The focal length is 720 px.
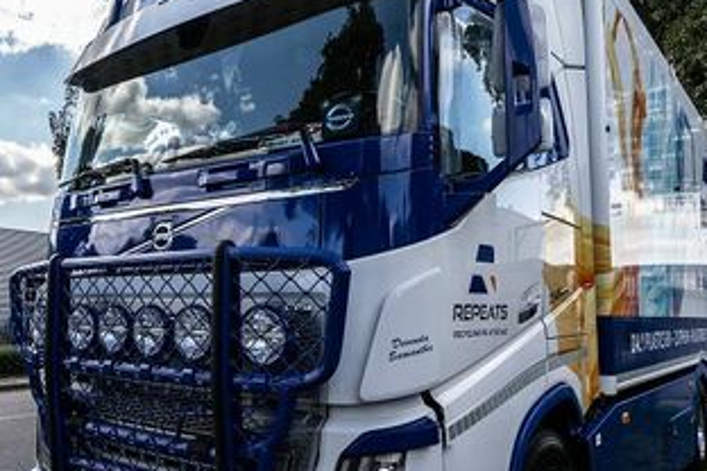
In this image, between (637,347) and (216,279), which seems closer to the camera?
(216,279)

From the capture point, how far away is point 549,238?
390cm

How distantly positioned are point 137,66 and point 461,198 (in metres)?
1.89

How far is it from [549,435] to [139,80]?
2.75 metres

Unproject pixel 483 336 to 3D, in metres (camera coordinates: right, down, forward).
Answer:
(0.52, 0.42, 3.14)

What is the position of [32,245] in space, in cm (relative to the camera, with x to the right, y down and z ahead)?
(-1190, 37, 2503)

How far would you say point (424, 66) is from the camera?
2.89 metres

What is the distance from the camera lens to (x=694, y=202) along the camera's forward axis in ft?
25.6

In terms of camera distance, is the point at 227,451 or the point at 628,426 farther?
the point at 628,426

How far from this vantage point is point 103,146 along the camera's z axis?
374cm

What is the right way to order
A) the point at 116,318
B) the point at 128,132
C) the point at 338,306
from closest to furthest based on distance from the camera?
the point at 338,306
the point at 116,318
the point at 128,132

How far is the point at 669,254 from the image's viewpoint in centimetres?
641

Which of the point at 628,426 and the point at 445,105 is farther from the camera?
the point at 628,426

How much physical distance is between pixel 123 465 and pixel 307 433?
0.92 metres

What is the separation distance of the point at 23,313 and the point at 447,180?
7.33 feet

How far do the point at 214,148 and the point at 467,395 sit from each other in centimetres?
148

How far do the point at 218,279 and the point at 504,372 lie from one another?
1370 mm

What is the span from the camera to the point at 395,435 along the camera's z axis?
102 inches

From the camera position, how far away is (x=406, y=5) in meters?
2.96

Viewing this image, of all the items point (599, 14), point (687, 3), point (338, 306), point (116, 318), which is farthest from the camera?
point (687, 3)

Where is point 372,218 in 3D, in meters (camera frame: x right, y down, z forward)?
(0.06, -0.06, 2.70)

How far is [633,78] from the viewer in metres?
5.60

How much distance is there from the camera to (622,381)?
4.83 metres
